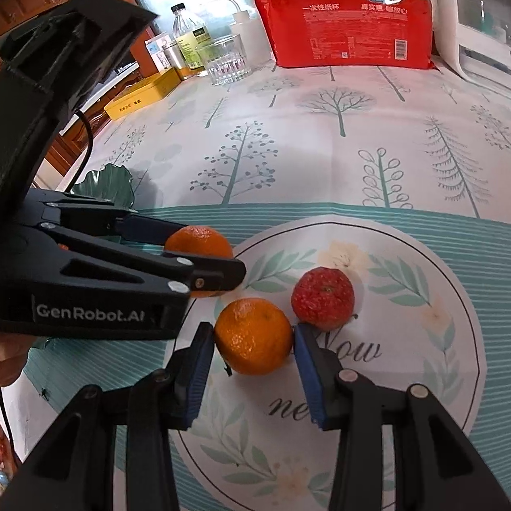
How much jaw opening does the red fruit require, in millimetres? Just the number.
Answer:
32
Who is nearer to the camera, the yellow box or the plate?
Answer:
plate
If I'm looking through this camera, how far away is the red fruit, in millimetres? Just the number.
Answer:
114
